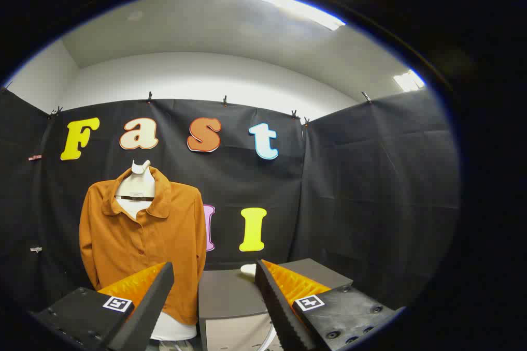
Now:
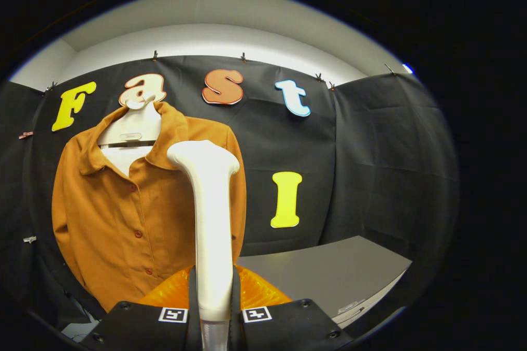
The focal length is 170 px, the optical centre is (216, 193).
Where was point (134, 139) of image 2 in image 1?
[138, 196]
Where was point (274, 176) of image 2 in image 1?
[243, 211]
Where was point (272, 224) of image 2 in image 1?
[241, 249]
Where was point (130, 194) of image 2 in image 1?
[136, 229]
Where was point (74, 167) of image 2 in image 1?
[98, 209]
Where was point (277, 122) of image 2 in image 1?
[248, 165]
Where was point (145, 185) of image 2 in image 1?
[146, 224]
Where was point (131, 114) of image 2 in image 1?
[135, 177]
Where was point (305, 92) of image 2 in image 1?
[276, 134]
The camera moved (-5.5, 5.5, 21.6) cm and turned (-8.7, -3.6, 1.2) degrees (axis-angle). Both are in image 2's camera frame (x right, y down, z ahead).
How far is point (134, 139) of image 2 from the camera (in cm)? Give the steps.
In image 1: (138, 196)
Lens distortion: too large to triangulate
Depth by eye ≈ 27.7 cm
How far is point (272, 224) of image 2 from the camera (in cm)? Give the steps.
In image 1: (241, 249)
Lens distortion: too large to triangulate
Depth by eye ≈ 79.2 cm
